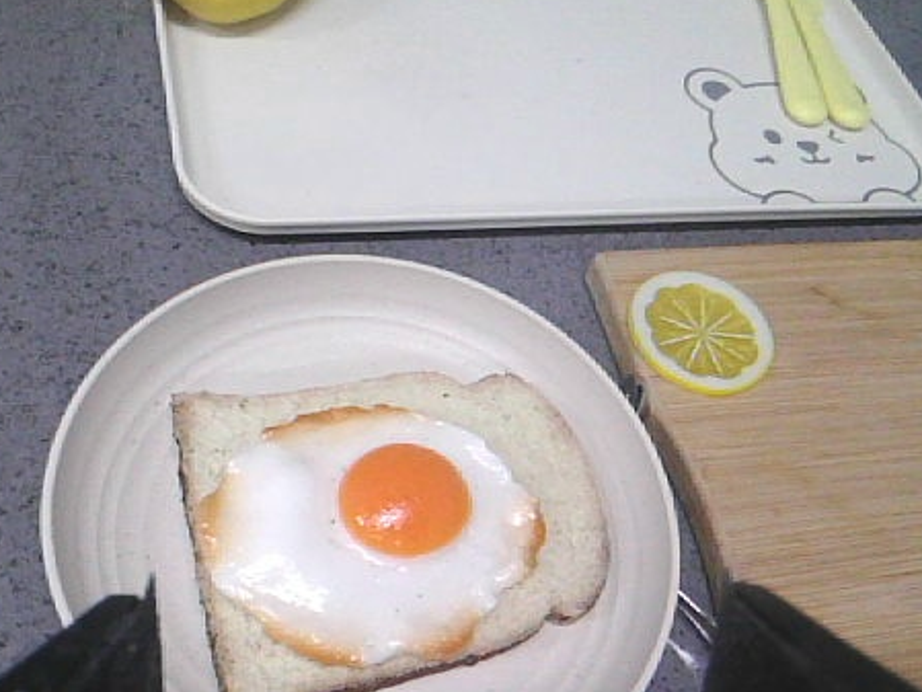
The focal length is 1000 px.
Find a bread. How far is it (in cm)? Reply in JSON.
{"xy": [267, 680], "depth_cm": 28.5}
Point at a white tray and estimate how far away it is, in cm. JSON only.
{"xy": [444, 99], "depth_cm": 46.7}
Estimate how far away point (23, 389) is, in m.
0.341
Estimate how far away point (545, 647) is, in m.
0.322
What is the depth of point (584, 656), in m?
0.320
